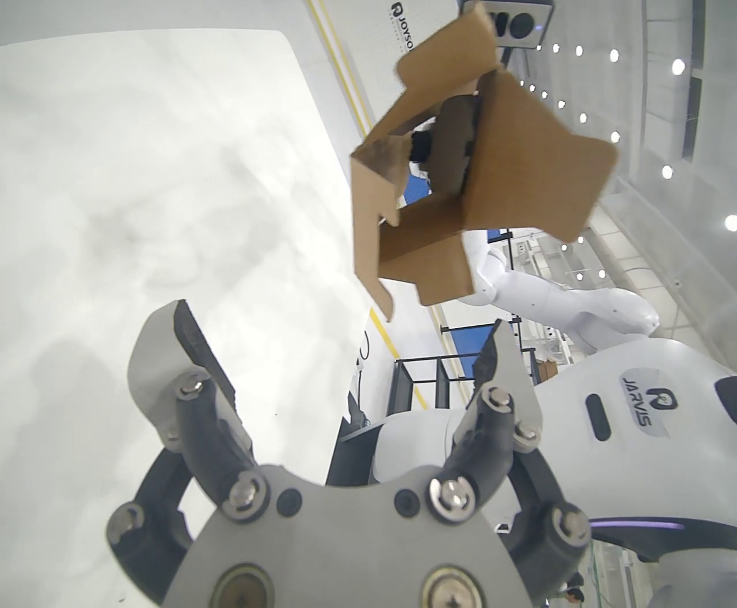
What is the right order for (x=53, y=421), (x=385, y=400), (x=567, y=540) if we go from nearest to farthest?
(x=567, y=540) → (x=53, y=421) → (x=385, y=400)

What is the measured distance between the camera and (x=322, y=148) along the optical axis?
1.975 feet

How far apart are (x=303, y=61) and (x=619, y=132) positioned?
202.43 inches

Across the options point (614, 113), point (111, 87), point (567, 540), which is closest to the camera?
point (567, 540)

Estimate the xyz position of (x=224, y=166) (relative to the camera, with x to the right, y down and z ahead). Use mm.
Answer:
(-163, -183, 344)

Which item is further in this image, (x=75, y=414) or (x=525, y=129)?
(x=75, y=414)

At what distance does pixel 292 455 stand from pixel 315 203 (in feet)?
1.465

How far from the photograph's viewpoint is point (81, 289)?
7.79 inches

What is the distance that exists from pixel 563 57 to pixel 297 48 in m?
5.577

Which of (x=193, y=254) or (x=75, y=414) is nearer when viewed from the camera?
(x=75, y=414)

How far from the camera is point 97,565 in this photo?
0.550ft

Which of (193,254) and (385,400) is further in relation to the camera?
(385,400)

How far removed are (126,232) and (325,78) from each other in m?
2.663

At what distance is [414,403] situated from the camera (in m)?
2.707

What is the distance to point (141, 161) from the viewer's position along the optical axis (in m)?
0.251

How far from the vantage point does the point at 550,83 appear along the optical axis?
486.8cm

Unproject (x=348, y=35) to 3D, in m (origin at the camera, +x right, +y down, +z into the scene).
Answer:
(-0.029, -2.459, 2.335)

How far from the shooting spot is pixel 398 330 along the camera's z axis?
8.747ft

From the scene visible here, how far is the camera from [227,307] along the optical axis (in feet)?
1.057

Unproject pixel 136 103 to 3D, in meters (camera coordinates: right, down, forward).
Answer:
(-0.211, -0.201, 0.250)

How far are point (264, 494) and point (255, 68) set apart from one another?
58.1 centimetres

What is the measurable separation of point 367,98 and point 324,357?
3069mm

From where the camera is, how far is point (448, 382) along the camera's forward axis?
7.720 feet
